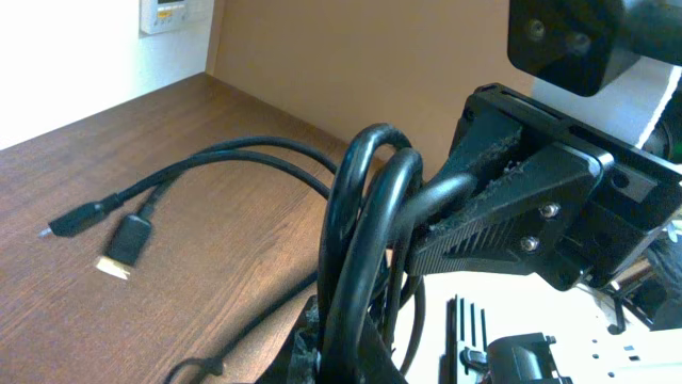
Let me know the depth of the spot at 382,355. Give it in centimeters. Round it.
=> It's roughly 6 cm from the lens.
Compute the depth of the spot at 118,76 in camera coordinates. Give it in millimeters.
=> It's roughly 657 mm from the lens.
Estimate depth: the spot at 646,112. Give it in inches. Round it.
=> Its depth is about 5 in.
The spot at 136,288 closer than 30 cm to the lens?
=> no
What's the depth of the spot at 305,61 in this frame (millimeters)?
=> About 854 mm from the camera.
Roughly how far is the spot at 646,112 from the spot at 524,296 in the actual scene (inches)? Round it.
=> Around 26 in, point to point.
